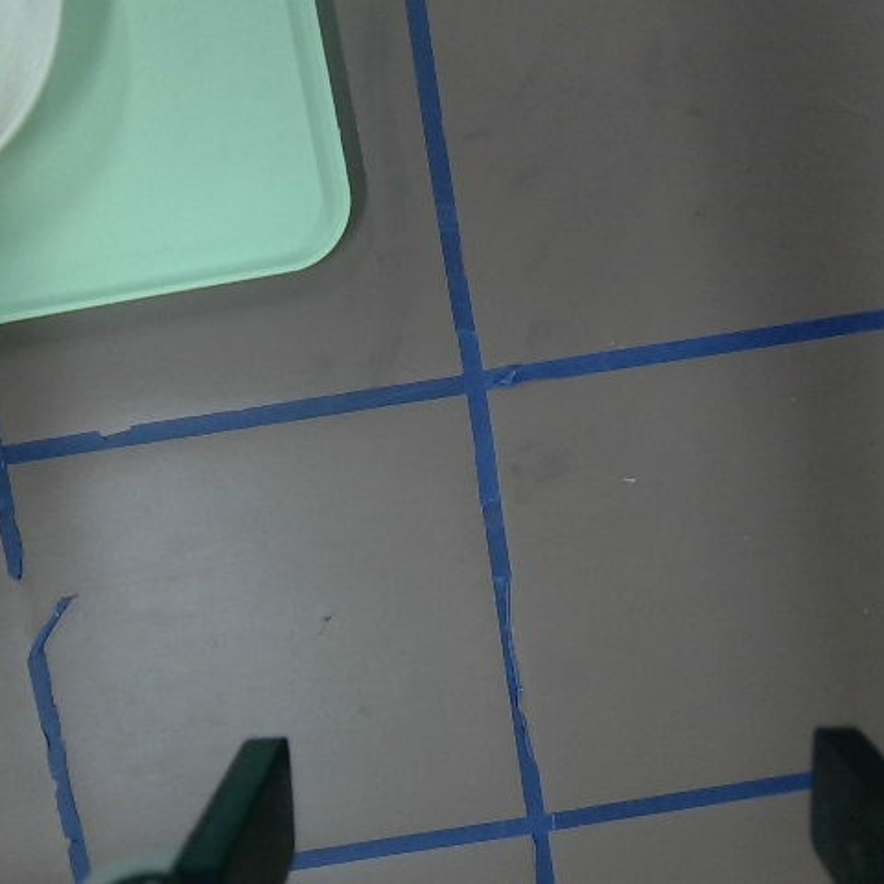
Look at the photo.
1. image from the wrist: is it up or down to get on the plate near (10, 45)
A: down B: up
B
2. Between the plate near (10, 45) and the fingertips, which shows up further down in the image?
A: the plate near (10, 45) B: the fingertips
B
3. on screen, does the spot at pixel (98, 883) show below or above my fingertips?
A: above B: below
B
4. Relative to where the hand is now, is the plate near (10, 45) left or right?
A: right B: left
B
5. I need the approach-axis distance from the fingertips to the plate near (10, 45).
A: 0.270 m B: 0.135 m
A
